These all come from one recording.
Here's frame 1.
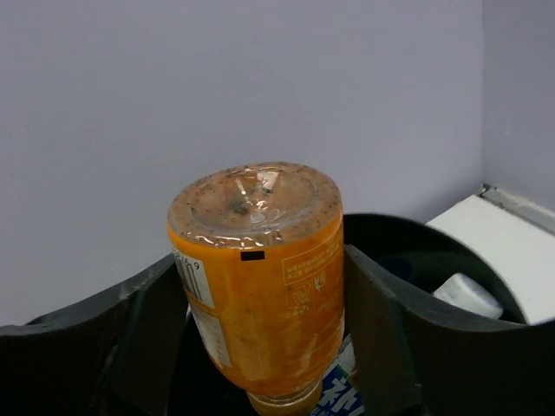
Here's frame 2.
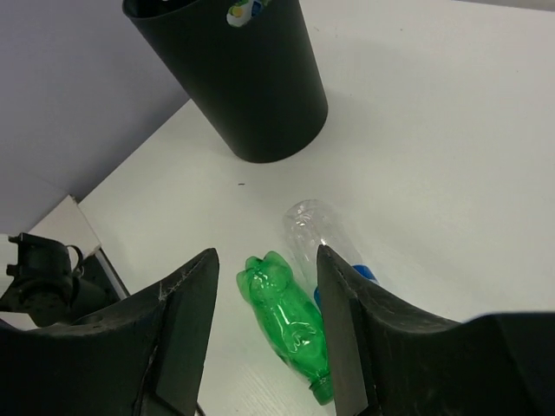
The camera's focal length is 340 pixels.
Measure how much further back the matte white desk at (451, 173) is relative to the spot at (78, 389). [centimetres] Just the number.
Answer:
35.1
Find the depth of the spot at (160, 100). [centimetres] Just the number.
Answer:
70.0
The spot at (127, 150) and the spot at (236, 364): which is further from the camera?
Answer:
spot at (127, 150)
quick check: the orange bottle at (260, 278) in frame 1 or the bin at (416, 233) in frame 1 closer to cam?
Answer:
orange bottle
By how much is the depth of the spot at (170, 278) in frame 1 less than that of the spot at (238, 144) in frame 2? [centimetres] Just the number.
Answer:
38.2
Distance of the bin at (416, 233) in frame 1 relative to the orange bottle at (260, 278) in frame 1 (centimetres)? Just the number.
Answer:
17.1
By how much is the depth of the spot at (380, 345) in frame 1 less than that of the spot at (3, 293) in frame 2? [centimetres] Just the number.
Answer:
27.0
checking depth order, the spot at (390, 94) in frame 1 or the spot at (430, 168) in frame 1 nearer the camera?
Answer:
spot at (390, 94) in frame 1
